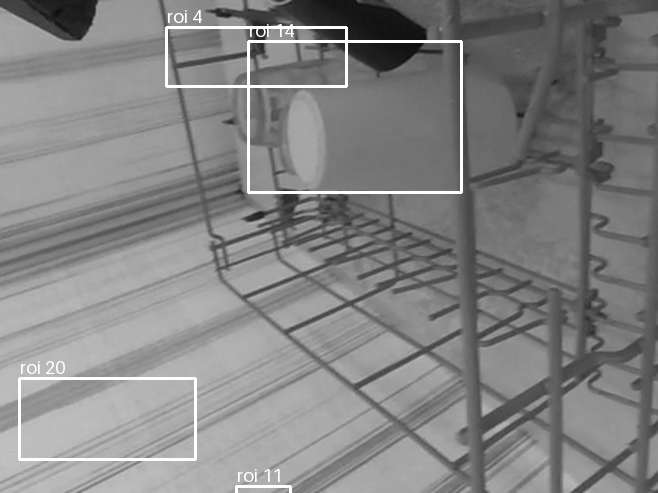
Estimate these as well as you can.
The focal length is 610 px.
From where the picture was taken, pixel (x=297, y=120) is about 367 millimetres away.
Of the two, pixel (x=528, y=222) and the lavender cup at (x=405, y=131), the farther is pixel (x=528, y=222).
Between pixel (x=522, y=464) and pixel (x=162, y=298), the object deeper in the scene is pixel (x=162, y=298).
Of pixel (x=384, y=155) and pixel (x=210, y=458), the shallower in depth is pixel (x=384, y=155).
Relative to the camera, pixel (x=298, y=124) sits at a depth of 369 millimetres.
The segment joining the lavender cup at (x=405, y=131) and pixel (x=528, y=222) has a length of 161 millimetres.
